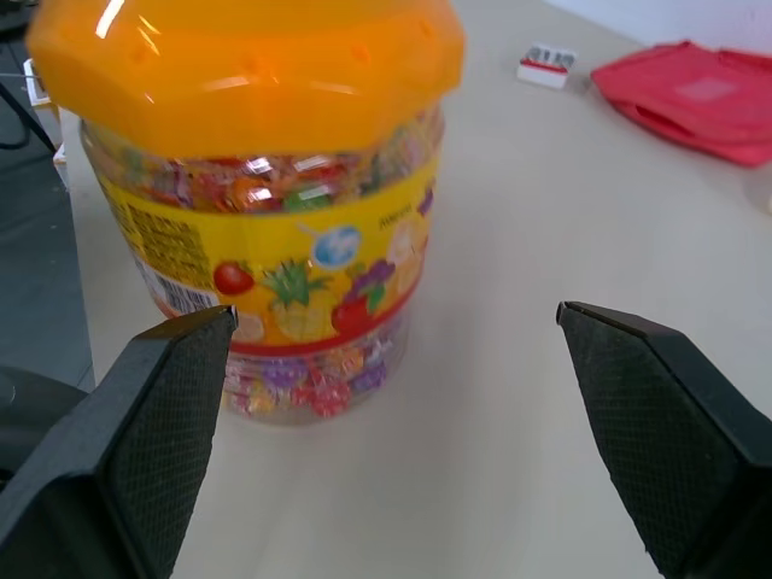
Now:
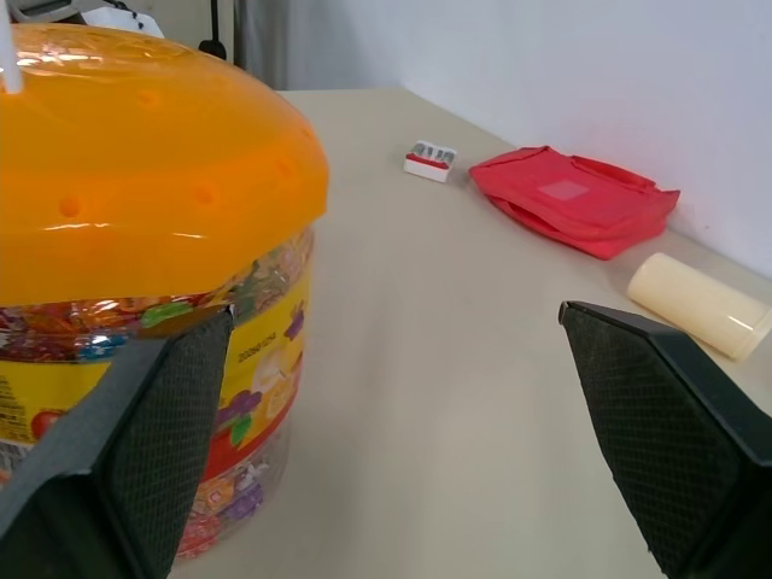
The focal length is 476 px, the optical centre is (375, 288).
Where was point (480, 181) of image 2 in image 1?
[603, 85]
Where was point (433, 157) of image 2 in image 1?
[550, 61]
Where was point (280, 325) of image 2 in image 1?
[415, 198]
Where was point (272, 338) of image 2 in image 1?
[407, 210]
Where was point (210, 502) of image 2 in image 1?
[344, 368]
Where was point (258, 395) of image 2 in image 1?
[392, 266]
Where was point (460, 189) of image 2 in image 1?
[579, 96]
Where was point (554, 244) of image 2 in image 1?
[687, 151]
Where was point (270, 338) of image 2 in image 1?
[406, 209]
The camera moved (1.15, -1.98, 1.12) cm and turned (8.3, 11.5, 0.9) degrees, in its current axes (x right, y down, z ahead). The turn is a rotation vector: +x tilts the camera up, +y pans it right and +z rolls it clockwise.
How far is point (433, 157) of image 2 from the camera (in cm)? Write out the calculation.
Match in image 1: (550, 61)
Lens distortion: small
With the camera's turn undone = (550, 61) rotated by (-8.3, -11.5, -0.9) degrees = (439, 148)
Disparity in y = 148 - 157 = -9 px, too small to triangulate
Depth: about 62.9 cm
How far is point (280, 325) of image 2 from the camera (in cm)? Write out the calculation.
Match in image 1: (415, 198)
Lens distortion: small
With the camera's turn undone = (415, 198) rotated by (-8.3, -11.5, -0.9) degrees = (318, 268)
Disparity in y = 268 - 325 = -57 px
Pixels from centre = 268 - 288 = -20 px
Depth = (focal length * move down - pixels from centre * move ahead) / disparity = (476 * (-1.98) - (-20) * 1.12) / (-57) = (-942.48 - (-22.4)) / (-57) = -920.08 / (-57) = 16.1 cm
